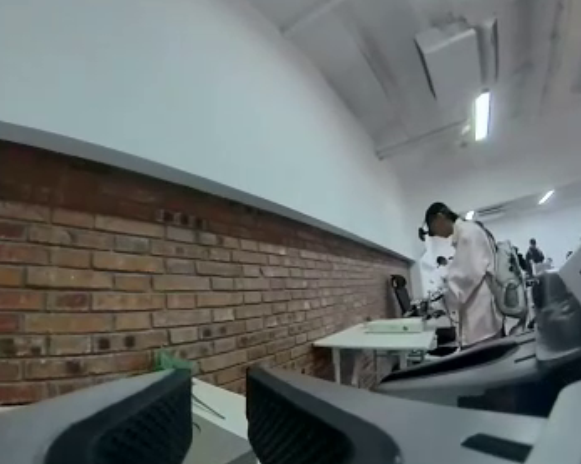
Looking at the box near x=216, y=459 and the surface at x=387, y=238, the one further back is the surface at x=387, y=238.
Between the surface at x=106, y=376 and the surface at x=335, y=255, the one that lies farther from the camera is the surface at x=335, y=255.
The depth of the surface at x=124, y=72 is six hundred five millimetres.
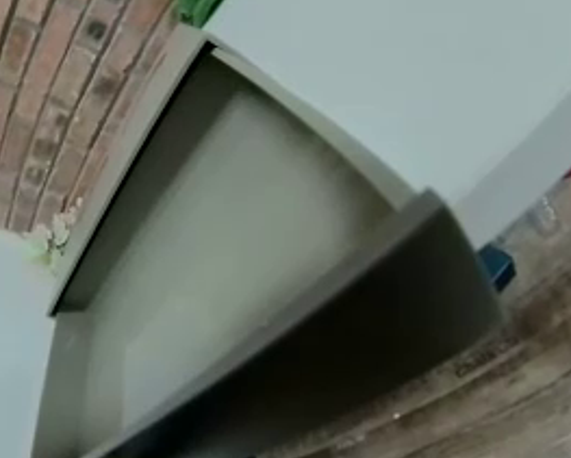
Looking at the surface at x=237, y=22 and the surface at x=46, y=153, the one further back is the surface at x=46, y=153.
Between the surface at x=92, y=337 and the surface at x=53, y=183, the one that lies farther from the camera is the surface at x=53, y=183.
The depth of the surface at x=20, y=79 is four hundred seventy-nine millimetres.
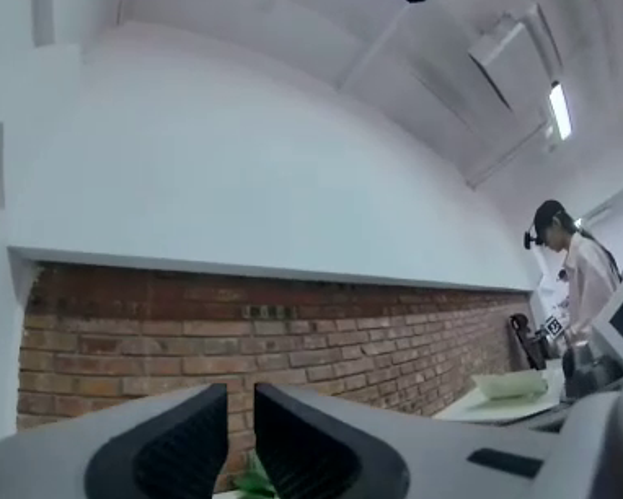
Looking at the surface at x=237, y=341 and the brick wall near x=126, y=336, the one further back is the surface at x=237, y=341.
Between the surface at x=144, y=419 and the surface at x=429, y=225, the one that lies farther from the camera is the surface at x=429, y=225.
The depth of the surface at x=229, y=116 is one thousand two millimetres.
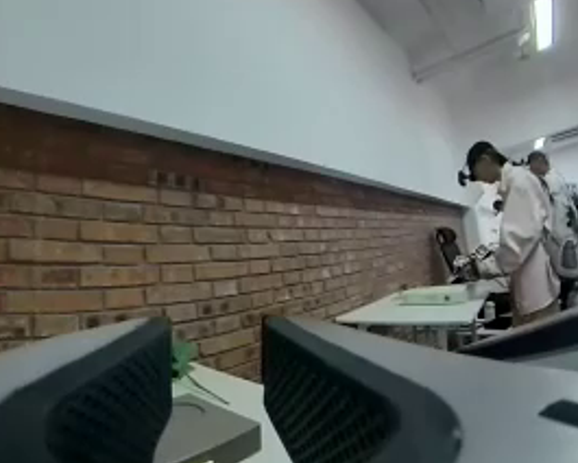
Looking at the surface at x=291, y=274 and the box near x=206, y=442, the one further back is the surface at x=291, y=274.
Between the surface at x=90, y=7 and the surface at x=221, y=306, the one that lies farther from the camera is the surface at x=221, y=306.
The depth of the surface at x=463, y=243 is four thousand five hundred ninety-two millimetres.
